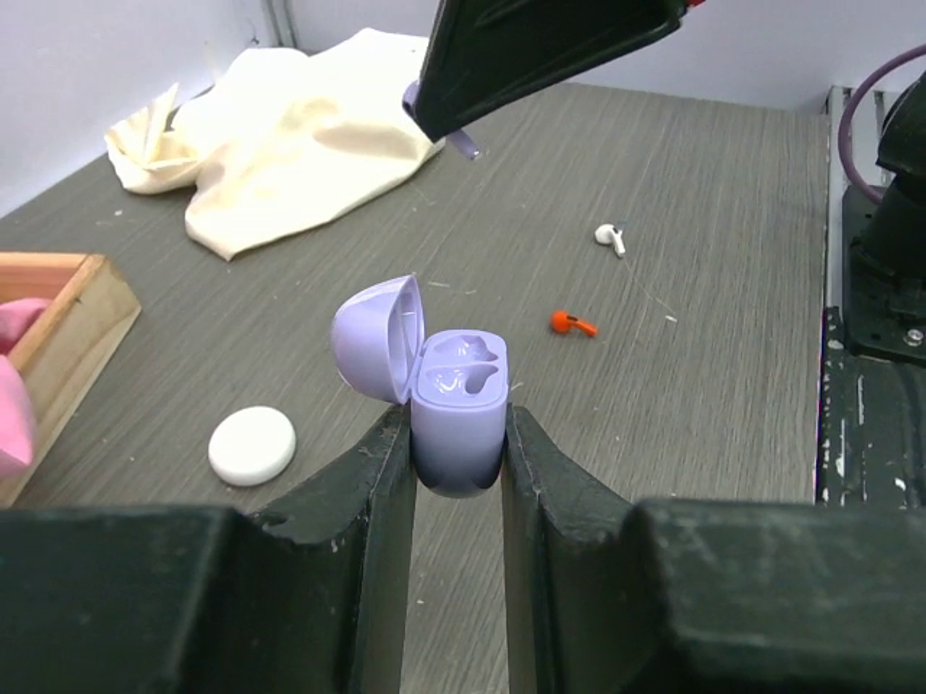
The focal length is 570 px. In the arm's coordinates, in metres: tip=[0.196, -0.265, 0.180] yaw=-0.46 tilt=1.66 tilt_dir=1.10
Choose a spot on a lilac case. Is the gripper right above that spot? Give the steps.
Lilac case: at (452, 372)
Spot straight below the gripper: (454, 413)
Gap right in the image ≈ 0.002 m
Gap up in the image ≈ -0.013 m (as if seen from straight overhead; perspective puts the point's pixel above the landing spot)
Image right, in the arm's axes = (cos(yaw), sin(yaw)) = (cos(-0.46), sin(-0.46)) = (0.896, -0.444)
Image up, in the arm's axes = (-sin(yaw), cos(yaw)) = (0.444, 0.896)
Move = gap right × image right + gap up × image up = 0.002 × (0.896, -0.444) + (-0.013) × (0.444, 0.896) = (-0.004, -0.013) m
Target = tip + move = (0.196, -0.265) + (-0.004, -0.013) = (0.192, -0.278) m
Length of the move = √((-0.004)² + (-0.013)²) = 0.014 m
Lined up (within 0.02 m)? 0.014 < 0.02, so yes
